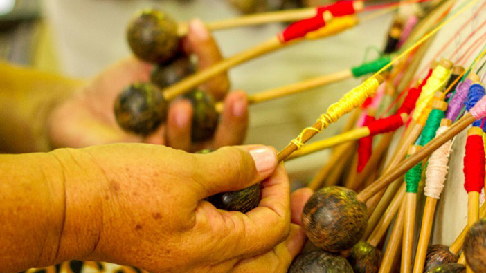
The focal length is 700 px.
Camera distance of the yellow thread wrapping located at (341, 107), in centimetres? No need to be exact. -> Maybe 37 centimetres.
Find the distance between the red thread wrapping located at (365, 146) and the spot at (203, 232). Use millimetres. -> Straight line: 138 millimetres.
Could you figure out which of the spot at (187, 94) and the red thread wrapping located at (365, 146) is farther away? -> Farther: the spot at (187, 94)
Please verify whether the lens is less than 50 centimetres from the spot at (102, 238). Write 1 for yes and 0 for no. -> 1
